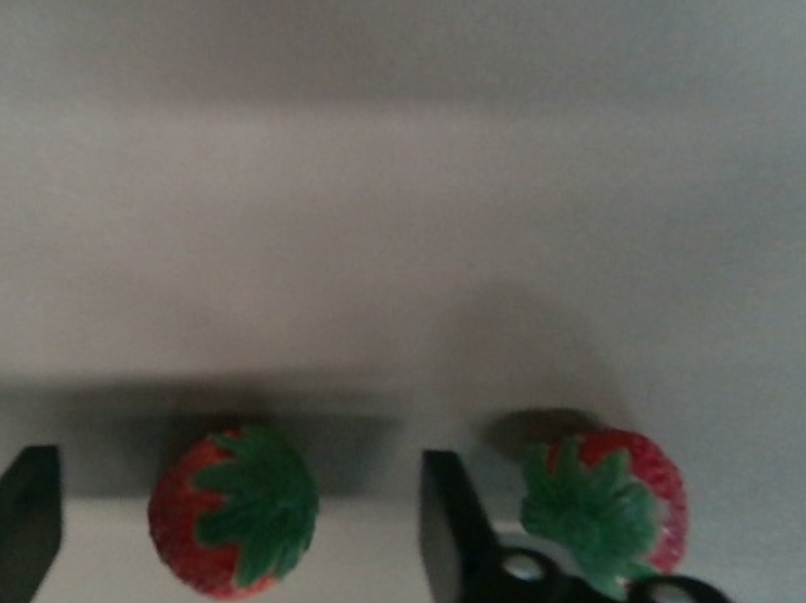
How far apart sideways are the gripper tips and the strawberry seen at 234,509, and in what direction? -> 0.1 cm to the left
